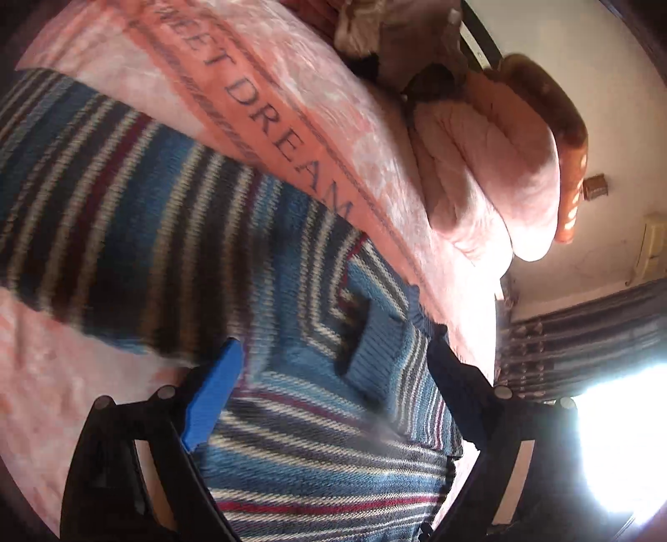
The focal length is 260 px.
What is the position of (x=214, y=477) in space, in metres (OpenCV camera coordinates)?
(-0.081, 0.137, 0.117)

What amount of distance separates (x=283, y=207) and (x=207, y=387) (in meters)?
0.175

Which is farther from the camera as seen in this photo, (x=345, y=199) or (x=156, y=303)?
(x=345, y=199)

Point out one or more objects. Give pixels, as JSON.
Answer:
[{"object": "collar", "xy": [420, 309]}]

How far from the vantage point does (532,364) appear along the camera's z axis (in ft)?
6.249

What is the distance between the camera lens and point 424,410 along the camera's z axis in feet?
1.063

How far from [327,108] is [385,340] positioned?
0.335 metres

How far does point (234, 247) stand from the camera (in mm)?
176

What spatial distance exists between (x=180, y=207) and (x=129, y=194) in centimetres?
4.1

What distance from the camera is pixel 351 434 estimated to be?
0.221 meters

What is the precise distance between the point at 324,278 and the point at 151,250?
148 mm

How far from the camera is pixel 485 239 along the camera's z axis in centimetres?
54.5

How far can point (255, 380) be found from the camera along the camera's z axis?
158 millimetres

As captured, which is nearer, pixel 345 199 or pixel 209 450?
pixel 209 450

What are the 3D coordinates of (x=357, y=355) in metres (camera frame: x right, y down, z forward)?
(0.021, 0.078, 0.238)

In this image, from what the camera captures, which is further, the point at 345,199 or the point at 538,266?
the point at 538,266

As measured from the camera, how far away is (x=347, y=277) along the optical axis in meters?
0.258

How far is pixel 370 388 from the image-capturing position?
25.1cm
